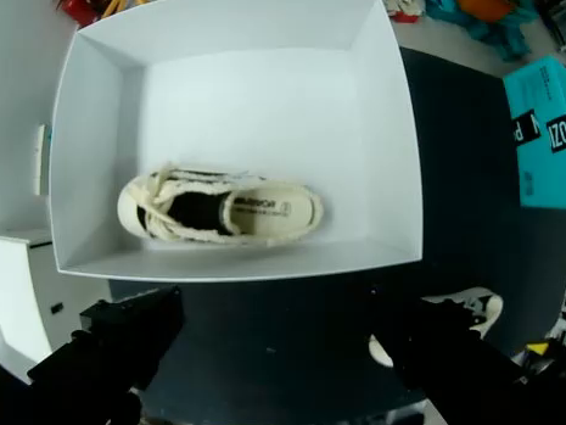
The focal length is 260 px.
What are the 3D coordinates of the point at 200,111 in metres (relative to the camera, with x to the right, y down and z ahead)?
(-0.117, -0.142, 0.331)

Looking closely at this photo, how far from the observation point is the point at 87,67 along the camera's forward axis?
0.740 ft

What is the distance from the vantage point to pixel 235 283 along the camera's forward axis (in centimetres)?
34.6

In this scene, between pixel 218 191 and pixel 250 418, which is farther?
pixel 250 418

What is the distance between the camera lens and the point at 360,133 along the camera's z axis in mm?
344

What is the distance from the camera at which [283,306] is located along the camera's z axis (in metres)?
0.35

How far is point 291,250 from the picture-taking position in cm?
31.3

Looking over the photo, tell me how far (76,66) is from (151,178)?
19.0 centimetres

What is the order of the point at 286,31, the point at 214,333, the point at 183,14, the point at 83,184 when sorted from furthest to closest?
the point at 214,333 > the point at 286,31 > the point at 83,184 > the point at 183,14

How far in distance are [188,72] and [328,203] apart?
284 mm

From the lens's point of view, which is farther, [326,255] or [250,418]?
[250,418]

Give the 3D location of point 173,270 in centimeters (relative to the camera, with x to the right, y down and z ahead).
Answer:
(-10.5, 5.7, 22.8)

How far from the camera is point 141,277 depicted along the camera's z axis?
20.5cm

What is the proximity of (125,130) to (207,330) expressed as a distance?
32.8 centimetres

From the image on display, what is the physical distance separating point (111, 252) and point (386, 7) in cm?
157.3

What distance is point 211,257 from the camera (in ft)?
0.94

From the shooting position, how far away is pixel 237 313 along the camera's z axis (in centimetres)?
34.8

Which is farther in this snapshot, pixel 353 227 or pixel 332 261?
pixel 353 227

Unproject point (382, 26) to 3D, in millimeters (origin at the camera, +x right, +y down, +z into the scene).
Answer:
(112, -202, 212)

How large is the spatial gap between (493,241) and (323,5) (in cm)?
48.5

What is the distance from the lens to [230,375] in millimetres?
354

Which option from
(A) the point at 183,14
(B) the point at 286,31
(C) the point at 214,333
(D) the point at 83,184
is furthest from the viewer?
(C) the point at 214,333
